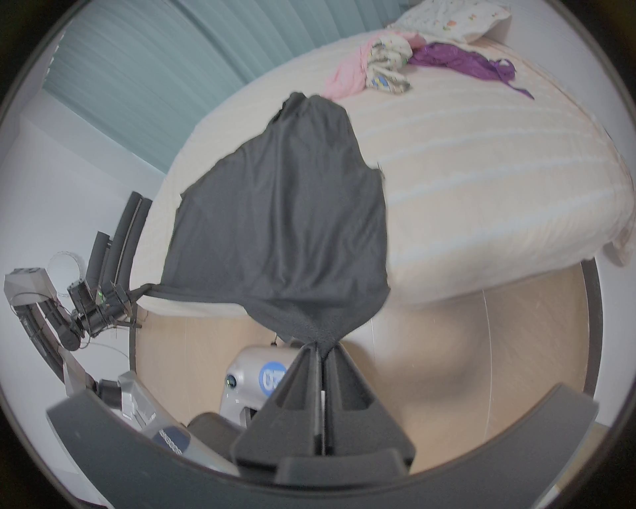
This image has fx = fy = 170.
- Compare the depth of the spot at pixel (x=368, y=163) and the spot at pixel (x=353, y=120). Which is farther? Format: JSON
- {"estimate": "spot at pixel (x=353, y=120)"}
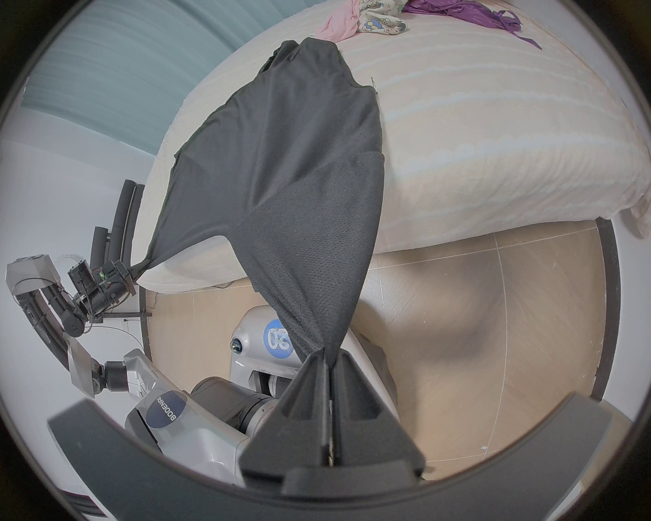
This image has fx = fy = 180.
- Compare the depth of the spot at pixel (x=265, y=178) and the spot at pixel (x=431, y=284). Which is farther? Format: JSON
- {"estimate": "spot at pixel (x=431, y=284)"}
